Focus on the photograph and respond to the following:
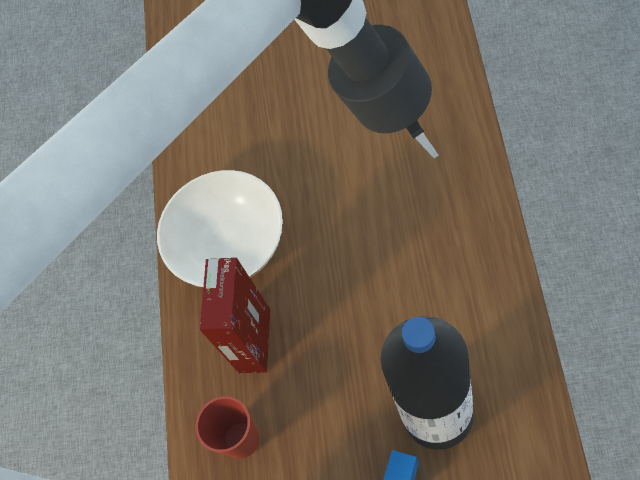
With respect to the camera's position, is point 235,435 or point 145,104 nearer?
point 145,104

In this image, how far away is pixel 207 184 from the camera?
1257 millimetres

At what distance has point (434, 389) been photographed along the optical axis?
0.870m

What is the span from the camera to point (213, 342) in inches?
41.64

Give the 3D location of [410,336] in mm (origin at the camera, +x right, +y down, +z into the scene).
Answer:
(84, 89, 827)

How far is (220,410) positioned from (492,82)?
4.971ft

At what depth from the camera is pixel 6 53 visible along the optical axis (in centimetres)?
269.6

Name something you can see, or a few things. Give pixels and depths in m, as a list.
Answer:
- bottle (429, 381): 0.863 m
- box (235, 315): 1.029 m

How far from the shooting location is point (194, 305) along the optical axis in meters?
1.226

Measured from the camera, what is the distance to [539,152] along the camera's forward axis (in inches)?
88.19

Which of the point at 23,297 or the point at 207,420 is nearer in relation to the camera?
the point at 207,420

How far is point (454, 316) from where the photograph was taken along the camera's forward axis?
1154mm

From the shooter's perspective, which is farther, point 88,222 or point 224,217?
point 224,217

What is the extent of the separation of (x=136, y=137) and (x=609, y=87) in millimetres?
1990

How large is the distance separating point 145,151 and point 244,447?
62.9cm

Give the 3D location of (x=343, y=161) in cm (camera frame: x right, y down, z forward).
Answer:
(3.4, -11.2, 128.0)

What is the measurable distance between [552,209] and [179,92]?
1.760m

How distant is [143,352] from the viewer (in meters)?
2.202
